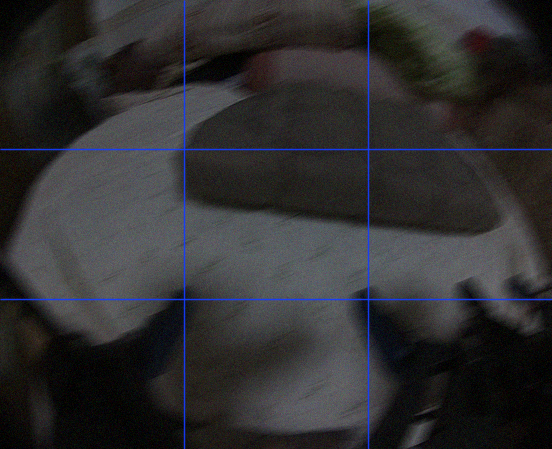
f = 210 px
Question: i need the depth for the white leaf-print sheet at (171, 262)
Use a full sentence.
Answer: From the lens, the white leaf-print sheet at (171, 262) is about 0.213 meters away.

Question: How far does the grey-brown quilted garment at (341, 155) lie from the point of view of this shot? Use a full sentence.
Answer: Looking through the camera, the grey-brown quilted garment at (341, 155) is about 0.204 meters away.

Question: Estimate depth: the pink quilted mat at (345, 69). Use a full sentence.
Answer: The photo places the pink quilted mat at (345, 69) at a depth of 0.493 meters.

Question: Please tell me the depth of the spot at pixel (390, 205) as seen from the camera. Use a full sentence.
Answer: The distance from the camera to the spot at pixel (390, 205) is 0.216 meters.

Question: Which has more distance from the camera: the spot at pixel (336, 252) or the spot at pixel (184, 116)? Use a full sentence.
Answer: Between the spot at pixel (184, 116) and the spot at pixel (336, 252), the greater distance from the camera belongs to the spot at pixel (184, 116).

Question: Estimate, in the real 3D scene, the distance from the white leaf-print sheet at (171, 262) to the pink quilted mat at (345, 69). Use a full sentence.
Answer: Going straight from the white leaf-print sheet at (171, 262) to the pink quilted mat at (345, 69) covers 0.691 meters.

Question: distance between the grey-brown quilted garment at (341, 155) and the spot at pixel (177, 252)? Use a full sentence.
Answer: The actual distance between the grey-brown quilted garment at (341, 155) and the spot at pixel (177, 252) is close to 0.207 meters.

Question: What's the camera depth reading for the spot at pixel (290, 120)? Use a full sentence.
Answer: Measured from the camera, the spot at pixel (290, 120) is 0.233 meters away.

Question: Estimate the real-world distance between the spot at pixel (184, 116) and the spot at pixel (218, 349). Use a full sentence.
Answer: The spot at pixel (218, 349) lies at a distance from the spot at pixel (184, 116) of about 0.539 meters.

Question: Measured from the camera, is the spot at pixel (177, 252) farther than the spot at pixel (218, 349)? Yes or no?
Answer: yes

